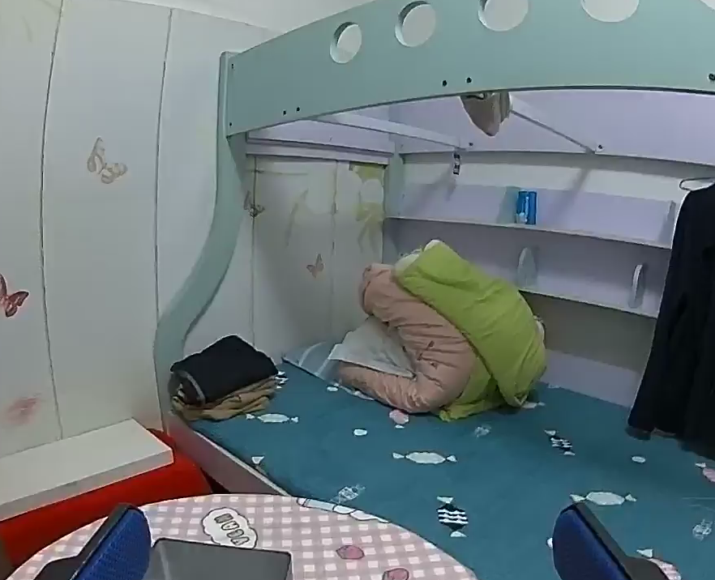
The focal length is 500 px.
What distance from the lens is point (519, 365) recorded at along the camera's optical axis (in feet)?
5.125

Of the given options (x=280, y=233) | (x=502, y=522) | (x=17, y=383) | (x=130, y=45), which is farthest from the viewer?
(x=280, y=233)

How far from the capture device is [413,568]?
0.491 meters

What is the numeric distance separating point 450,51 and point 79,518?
4.830 ft

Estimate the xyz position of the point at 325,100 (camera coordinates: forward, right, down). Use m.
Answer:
(1.294, -0.084, -0.520)

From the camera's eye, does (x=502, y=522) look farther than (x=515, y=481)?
No

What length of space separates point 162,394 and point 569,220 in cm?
160.3

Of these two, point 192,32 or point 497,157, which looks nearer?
point 192,32

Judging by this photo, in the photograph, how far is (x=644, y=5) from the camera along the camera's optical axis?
691mm

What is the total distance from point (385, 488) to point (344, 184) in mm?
1371

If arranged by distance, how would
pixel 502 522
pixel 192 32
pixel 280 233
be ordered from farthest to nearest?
pixel 280 233 > pixel 192 32 > pixel 502 522

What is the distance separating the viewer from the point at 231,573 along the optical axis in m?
0.437

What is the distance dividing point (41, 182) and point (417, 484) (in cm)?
137.4

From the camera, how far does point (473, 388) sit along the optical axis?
1.550 m

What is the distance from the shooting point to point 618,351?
1.669 metres

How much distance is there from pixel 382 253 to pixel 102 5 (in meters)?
1.614

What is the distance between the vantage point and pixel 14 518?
3.223 ft

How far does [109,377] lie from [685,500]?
5.774 feet

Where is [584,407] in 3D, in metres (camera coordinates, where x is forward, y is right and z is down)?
(1.637, 0.819, 0.398)

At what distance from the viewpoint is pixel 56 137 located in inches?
50.29

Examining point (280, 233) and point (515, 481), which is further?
point (280, 233)

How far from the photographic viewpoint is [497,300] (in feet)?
5.376

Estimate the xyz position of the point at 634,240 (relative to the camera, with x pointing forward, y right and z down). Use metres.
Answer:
(1.547, 0.953, -0.200)
